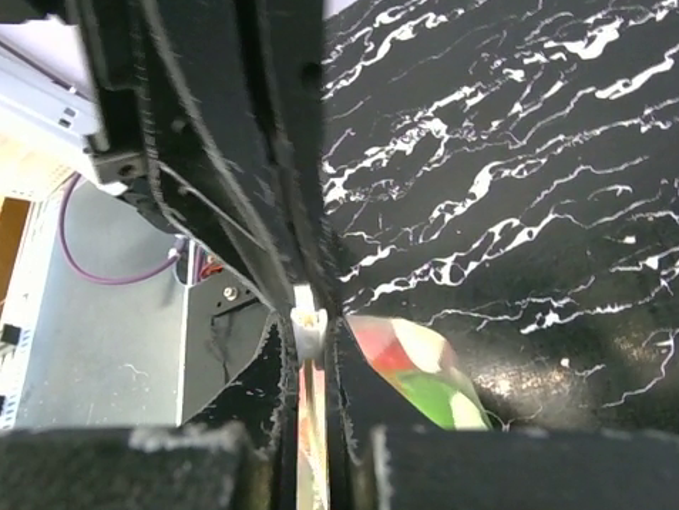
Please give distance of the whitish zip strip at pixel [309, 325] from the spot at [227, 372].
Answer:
approx. 42.2 cm
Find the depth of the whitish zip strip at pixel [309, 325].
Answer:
approx. 13.2 cm
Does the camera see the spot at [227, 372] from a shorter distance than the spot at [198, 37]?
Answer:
no
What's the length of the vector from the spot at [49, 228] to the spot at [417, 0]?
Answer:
approx. 69.5 cm
